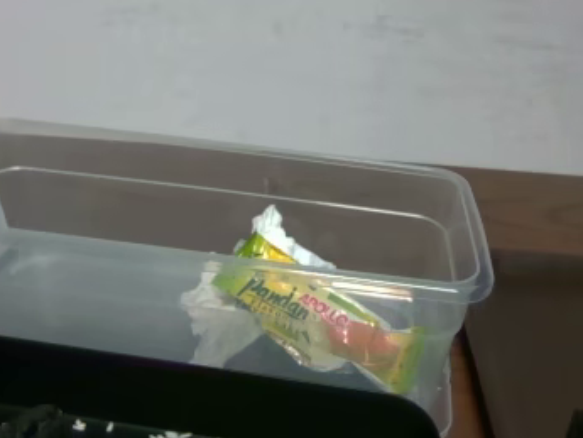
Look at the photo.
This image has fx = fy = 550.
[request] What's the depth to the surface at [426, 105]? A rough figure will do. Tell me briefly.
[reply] In this image, the depth of the surface at [426, 105] is roughly 23 in.
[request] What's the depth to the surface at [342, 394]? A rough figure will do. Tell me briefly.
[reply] In this image, the depth of the surface at [342, 394] is roughly 10 in.
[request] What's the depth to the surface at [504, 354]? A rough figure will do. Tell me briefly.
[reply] In this image, the depth of the surface at [504, 354] is roughly 14 in.
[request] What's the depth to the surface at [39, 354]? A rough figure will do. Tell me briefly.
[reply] In this image, the depth of the surface at [39, 354] is roughly 11 in.
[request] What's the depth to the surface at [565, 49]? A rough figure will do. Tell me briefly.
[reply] In this image, the depth of the surface at [565, 49] is roughly 22 in.
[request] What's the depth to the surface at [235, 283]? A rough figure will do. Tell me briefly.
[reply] In this image, the depth of the surface at [235, 283] is roughly 10 in.
